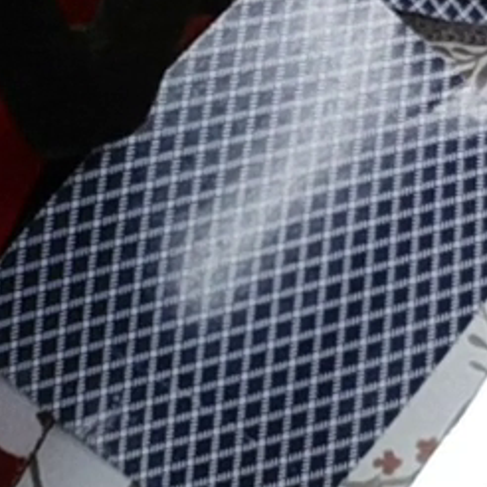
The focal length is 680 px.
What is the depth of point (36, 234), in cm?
9.3
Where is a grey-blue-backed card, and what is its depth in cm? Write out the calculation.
Location: (250, 278)
Edge pixels: (100, 452), (438, 55)
Apparent size = sqrt((438 - 100)**2 + (452 - 55)**2) = 521 px
True size ~ 8.3 cm
Depth = focal length * true size / apparent size = 680 * 8.3 / 521 = 10.8 cm
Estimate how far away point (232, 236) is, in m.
0.101
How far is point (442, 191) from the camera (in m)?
0.106
